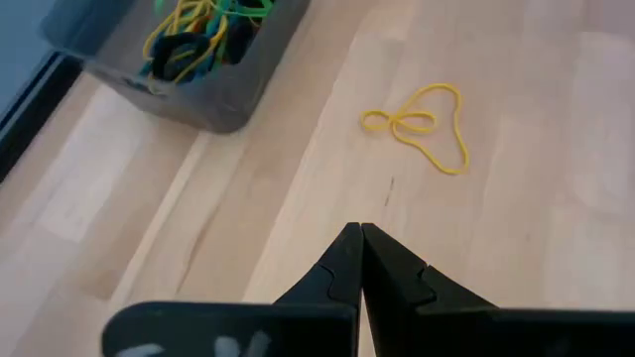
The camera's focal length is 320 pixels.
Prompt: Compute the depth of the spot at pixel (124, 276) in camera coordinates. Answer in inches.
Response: 9.4 inches

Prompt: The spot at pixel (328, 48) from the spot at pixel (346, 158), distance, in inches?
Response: 4.4 inches

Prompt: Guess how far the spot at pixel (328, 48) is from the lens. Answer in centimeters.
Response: 29.6 centimeters

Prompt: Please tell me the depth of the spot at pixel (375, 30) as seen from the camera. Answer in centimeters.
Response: 29.9 centimeters

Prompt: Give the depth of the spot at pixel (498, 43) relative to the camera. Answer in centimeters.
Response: 28.3 centimeters

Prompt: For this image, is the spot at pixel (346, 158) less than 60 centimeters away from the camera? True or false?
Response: true

